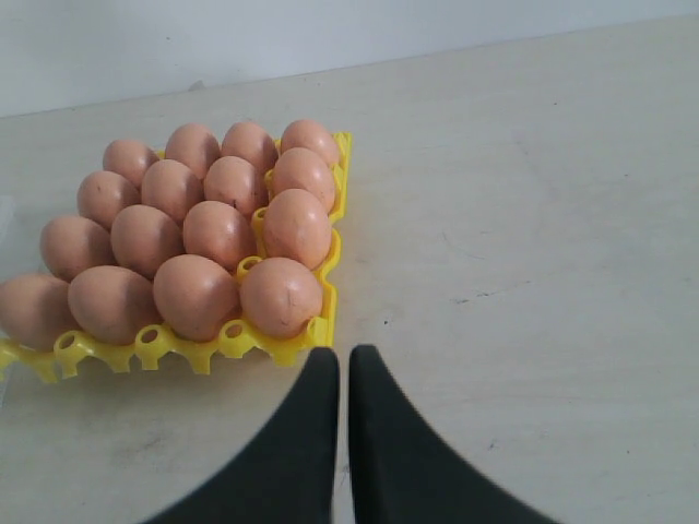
- gripper opening for the brown egg at (x=194, y=292): 4.1 cm
- the yellow tray at (x=156, y=341) camera depth: 29.2 cm
- sensor-to-brown egg at (x=194, y=292) distance: 29.1 cm
